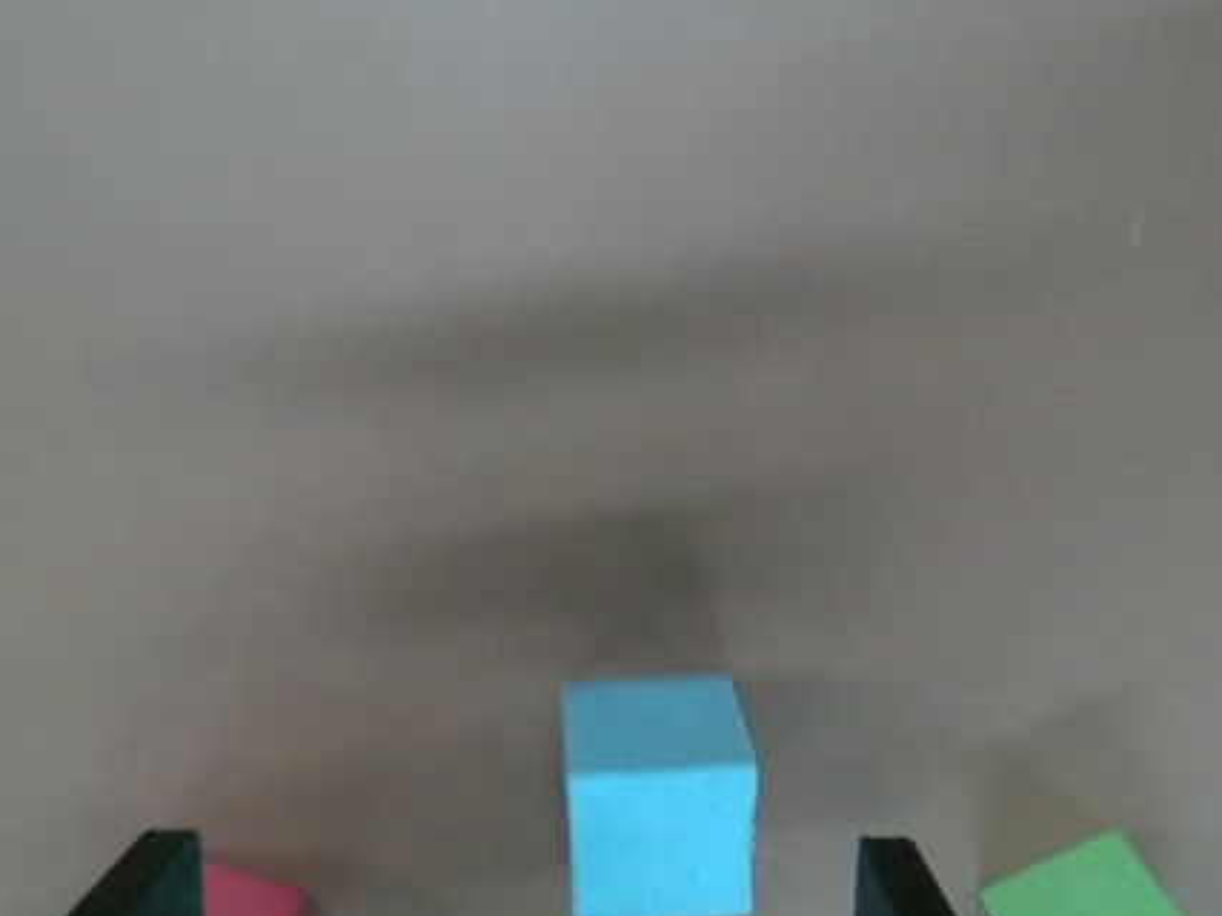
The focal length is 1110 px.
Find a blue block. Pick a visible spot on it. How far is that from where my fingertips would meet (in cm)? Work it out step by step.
Where the fingertips would meet: at (534, 861), depth ≈ 16.4 cm
Blue block: at (662, 780), depth ≈ 35.1 cm
Ahead = object depth - fingertip depth = 35.1 - 16.4 = 18.7 cm
Right of the fingertips ≈ 2.9 cm
Down from the fingertips ≈ 4.5 cm
Distance = √(ahead² + right² + down²) = √(18.7² + 2.9² + 4.5²) = 19.5 cm
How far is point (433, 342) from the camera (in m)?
0.363
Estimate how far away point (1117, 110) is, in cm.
35.1
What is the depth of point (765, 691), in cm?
41.2
